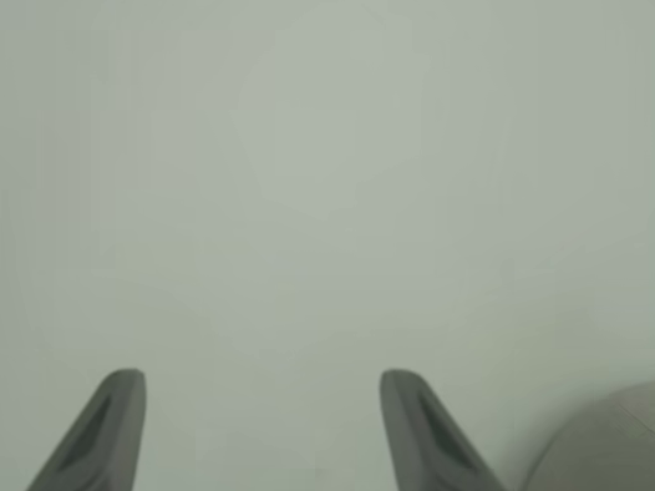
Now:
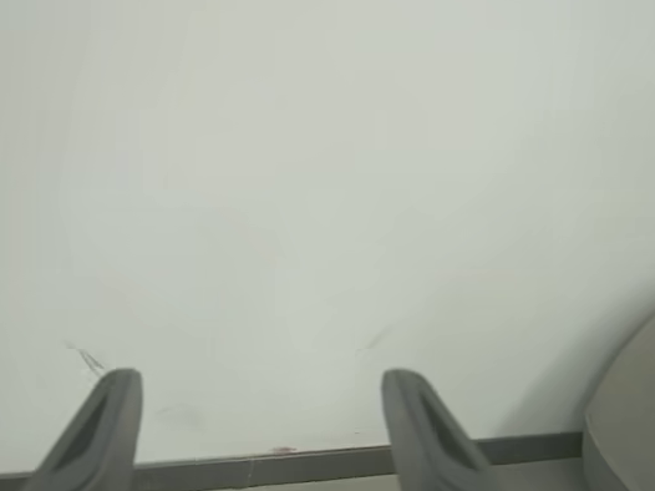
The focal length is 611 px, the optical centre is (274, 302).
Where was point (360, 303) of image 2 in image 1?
[301, 445]
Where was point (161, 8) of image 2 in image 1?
[121, 240]
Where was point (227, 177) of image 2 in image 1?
[179, 355]
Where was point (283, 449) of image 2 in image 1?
out of view
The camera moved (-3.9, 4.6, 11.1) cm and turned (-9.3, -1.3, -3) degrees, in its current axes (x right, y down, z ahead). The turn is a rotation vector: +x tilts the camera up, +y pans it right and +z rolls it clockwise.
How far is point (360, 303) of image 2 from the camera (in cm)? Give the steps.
Same point in image 1: (301, 445)
Lens distortion: small
With the camera's turn undone = (301, 445) rotated by (9.3, 1.3, 3) degrees = (309, 345)
Disparity in x = 309 − 360 = -51 px
Pixels from centre = 309 − 274 = 35 px
Depth = (focal length × move right − pixels from centre × move ahead) / disparity = (611 × (-3.9) − 35 × 11.1) / (-51) = (-2382.9 − 388.5) / (-51) = -2771.4 / (-51) = 54.3 cm
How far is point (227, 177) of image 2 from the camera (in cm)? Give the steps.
Same point in image 1: (179, 355)
Lens distortion: small
With the camera's turn undone = (179, 355) rotated by (9.3, 1.3, 3) degrees = (193, 251)
Disparity in y = 251 − 177 = 74 px
Pixels from centre = 251 − 302 = -51 px
Depth = (focal length × move down − pixels from centre × move ahead) / disparity = (611 × 4.6 − (-51) × 11.1) / 74 = (2810.6 − (-566.1)) / 74 = 3376.7 / 74 = 45.6 cm
